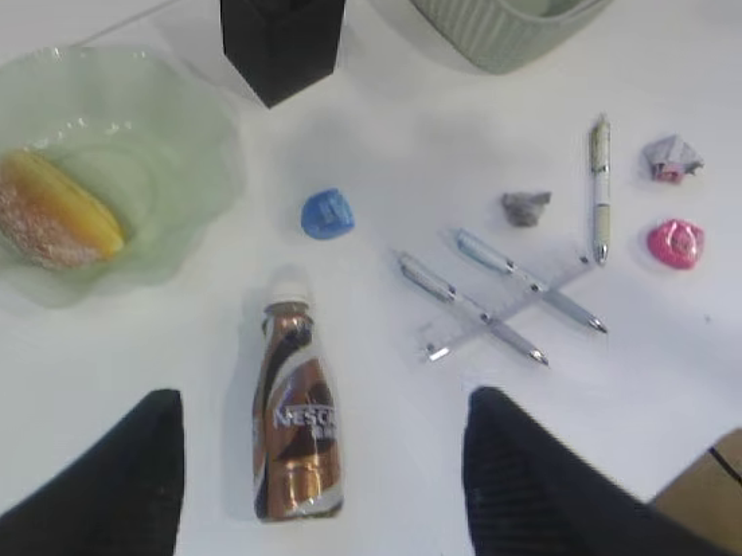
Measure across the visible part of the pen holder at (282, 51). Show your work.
Actual span ≈ 9.6 cm
Opposite edges: (223, 34), (339, 34)
Span in pixels = 339 − 223 = 116 px
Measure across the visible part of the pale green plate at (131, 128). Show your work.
Actual span ≈ 18.7 cm
Opposite edges: (48, 50), (107, 287)
Span in pixels = √((107 − 48)² + (287 − 50)²) = 244 px
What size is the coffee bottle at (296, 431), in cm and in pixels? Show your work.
Actual span ≈ 15.8 cm
Opposite edges: (294, 282), (298, 517)
Span in pixels = √((298 − 294)² + (517 − 282)²) = 235 px
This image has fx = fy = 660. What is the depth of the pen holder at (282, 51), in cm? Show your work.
Distance from the camera = focal length × actual span ÷ span in pixels = 660 × 9.6 ÷ 116 = 54.6 cm
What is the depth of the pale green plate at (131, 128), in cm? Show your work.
Distance from the camera = focal length × actual span ÷ span in pixels = 660 × 18.7 ÷ 244 = 50.6 cm
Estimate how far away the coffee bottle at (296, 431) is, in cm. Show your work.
Distance from the camera = focal length × actual span ÷ span in pixels = 660 × 15.8 ÷ 235 = 44.4 cm
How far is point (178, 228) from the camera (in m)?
0.520
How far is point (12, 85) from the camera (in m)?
0.505
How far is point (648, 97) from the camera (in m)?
0.609
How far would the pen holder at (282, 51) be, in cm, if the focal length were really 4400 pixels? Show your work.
Distance from the camera = focal length × actual span ÷ span in pixels = 4400 × 9.6 ÷ 116 = 364.1 cm
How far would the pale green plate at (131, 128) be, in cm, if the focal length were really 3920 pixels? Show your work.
Distance from the camera = focal length × actual span ÷ span in pixels = 3920 × 18.7 ÷ 244 = 300.4 cm
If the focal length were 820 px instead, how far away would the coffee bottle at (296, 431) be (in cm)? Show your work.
Distance from the camera = focal length × actual span ÷ span in pixels = 820 × 15.8 ÷ 235 = 55.1 cm
